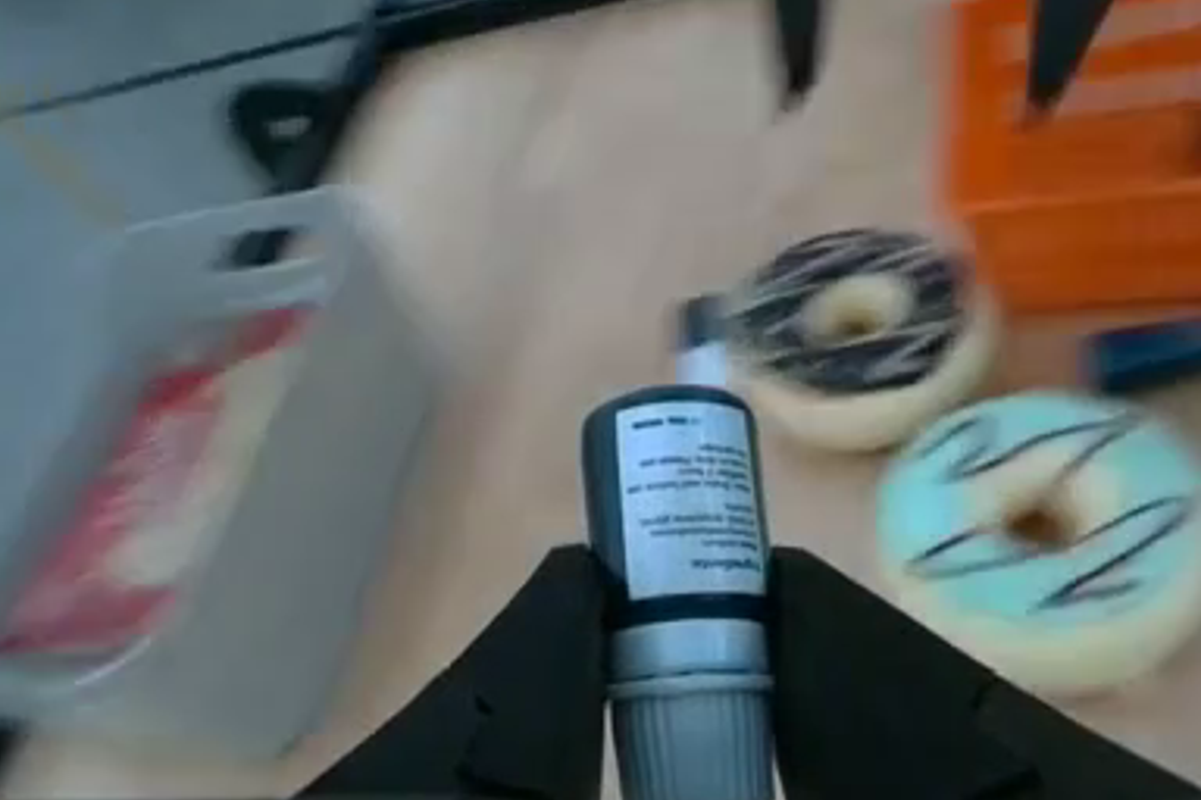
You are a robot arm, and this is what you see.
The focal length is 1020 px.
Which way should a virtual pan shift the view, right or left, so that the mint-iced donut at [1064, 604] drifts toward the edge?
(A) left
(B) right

A

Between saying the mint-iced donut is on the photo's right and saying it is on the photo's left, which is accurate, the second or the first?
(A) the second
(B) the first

B

